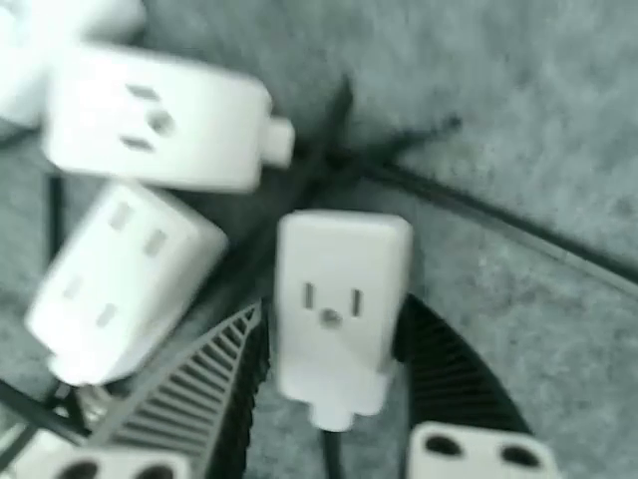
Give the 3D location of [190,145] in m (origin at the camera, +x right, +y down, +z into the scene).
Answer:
(-0.030, -0.023, 0.109)

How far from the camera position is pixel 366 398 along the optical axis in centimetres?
10.9

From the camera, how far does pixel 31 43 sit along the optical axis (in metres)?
0.11

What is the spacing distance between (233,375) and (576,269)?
0.311ft

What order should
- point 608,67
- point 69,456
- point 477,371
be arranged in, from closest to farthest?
point 69,456
point 477,371
point 608,67

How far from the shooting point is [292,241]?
0.11 metres

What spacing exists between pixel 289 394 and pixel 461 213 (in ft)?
0.22

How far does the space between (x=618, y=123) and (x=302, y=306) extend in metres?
0.10

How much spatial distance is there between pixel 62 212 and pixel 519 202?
13.1cm

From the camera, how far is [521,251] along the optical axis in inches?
4.88

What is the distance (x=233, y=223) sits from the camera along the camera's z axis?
130 millimetres

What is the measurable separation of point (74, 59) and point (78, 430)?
0.320 ft

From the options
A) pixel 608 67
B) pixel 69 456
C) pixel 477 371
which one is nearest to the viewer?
pixel 69 456

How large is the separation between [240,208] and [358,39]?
5.6cm

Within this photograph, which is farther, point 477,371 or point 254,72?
point 254,72

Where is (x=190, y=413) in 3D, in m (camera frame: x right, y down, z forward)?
(-0.024, 0.033, 0.085)

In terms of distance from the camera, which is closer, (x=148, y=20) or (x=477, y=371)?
(x=477, y=371)

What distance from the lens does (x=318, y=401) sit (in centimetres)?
11.3

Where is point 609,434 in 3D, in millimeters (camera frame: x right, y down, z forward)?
(82, 55, 126)

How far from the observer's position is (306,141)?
0.411 ft

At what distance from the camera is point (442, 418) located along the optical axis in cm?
8.2

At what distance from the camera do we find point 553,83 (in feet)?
0.39
